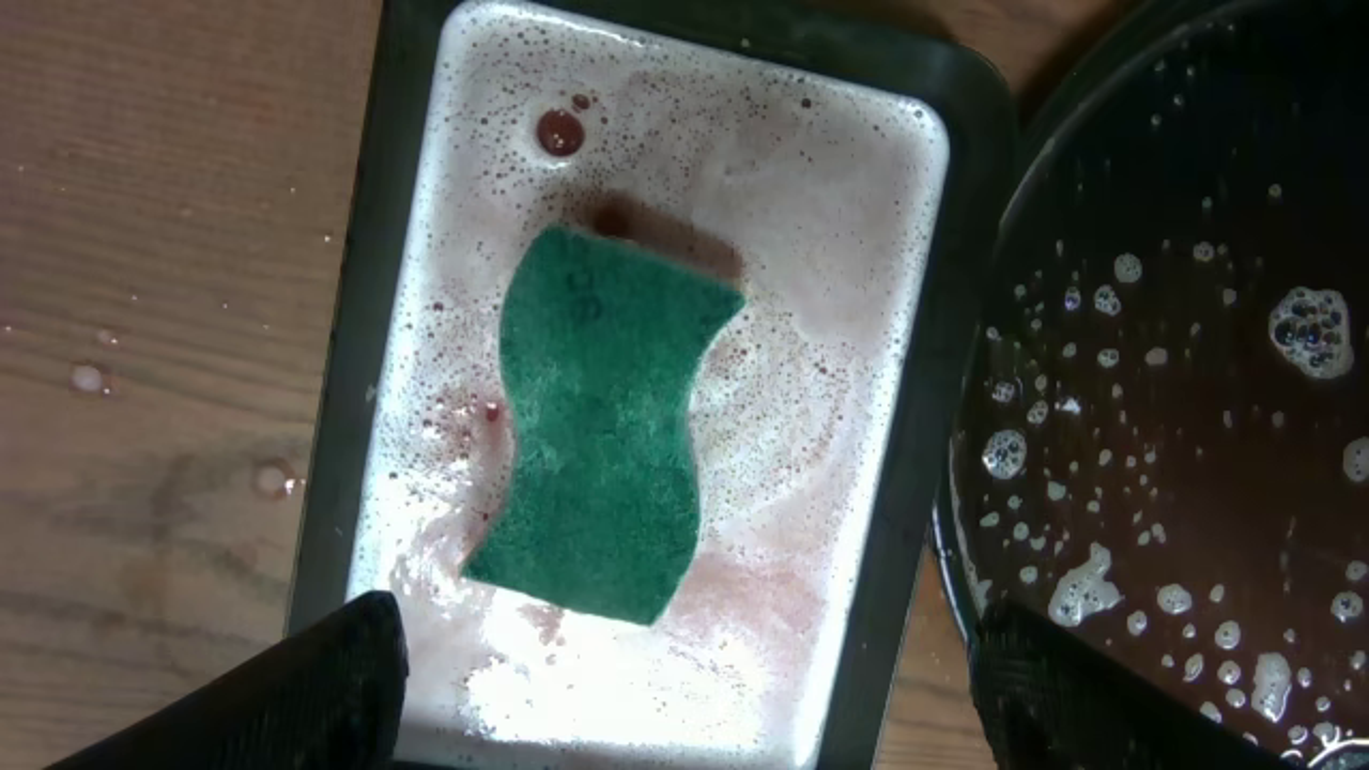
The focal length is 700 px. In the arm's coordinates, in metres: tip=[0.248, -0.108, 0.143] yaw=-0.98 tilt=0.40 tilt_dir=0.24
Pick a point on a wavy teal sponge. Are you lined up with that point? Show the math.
Wavy teal sponge: at (608, 430)
Where the gripper would land: (628, 461)
Gap right in the image ≈ -0.007 m
Gap up in the image ≈ 0.009 m
Image right, in the arm's axes = (cos(yaw), sin(yaw)) = (cos(-0.98), sin(-0.98)) = (0.557, -0.830)
Image up, in the arm's axes = (-sin(yaw), cos(yaw)) = (0.830, 0.557)
Move = gap right * image right + gap up * image up = -0.007 * (0.557, -0.830) + 0.009 * (0.830, 0.557) = (0.004, 0.011) m
New position = tip + move = (0.248, -0.108) + (0.004, 0.011) = (0.252, -0.097) m
Length of the move = sqrt(0.004^2 + 0.011^2) = 0.012 m
Lined up (within 0.02 m)? 0.012 < 0.02, so yes
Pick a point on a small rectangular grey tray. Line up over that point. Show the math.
Small rectangular grey tray: at (343, 386)
Where the gripper would land: (628, 461)
Gap right in the image ≈ -0.092 m
Gap up in the image ≈ 0.021 m
Image right, in the arm's axes = (cos(yaw), sin(yaw)) = (cos(-0.98), sin(-0.98)) = (0.557, -0.830)
Image up, in the arm's axes = (-sin(yaw), cos(yaw)) = (0.830, 0.557)
Move = gap right * image right + gap up * image up = -0.092 * (0.557, -0.830) + 0.021 * (0.830, 0.557) = (-0.034, 0.088) m
New position = tip + move = (0.248, -0.108) + (-0.034, 0.088) = (0.214, -0.020) m
Length of the move = sqrt((-0.034)^2 + 0.088^2) = 0.094 m
Lined up before the move (within 0.02 m)? 0.094 >= 0.02, so no
